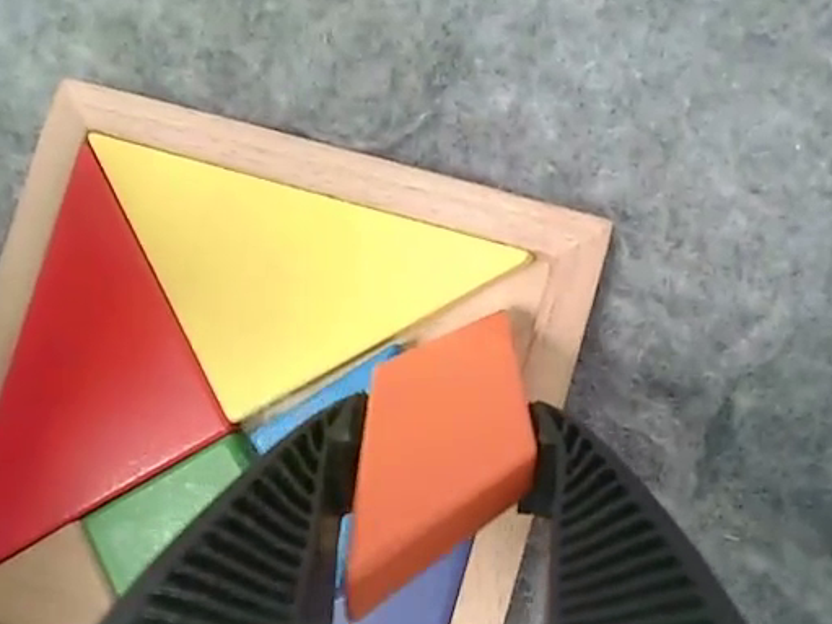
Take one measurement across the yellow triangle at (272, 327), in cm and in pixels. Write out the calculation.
Physical span ≈ 4.6 cm
Edges: (249, 414), (309, 192)
Span in the image = √((309 - 249)² + (414 - 192)²) = 230 px
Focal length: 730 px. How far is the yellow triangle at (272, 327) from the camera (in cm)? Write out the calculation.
Distance from the camera = focal length · physical span / span in the image = 730 · 4.6 / 230 = 14.6 cm
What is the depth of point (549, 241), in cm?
14.5
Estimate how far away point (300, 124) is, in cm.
16.2
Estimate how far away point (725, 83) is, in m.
0.153
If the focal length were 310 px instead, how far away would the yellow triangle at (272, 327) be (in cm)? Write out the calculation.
Distance from the camera = focal length · physical span / span in the image = 310 · 4.6 / 230 = 6.2 cm
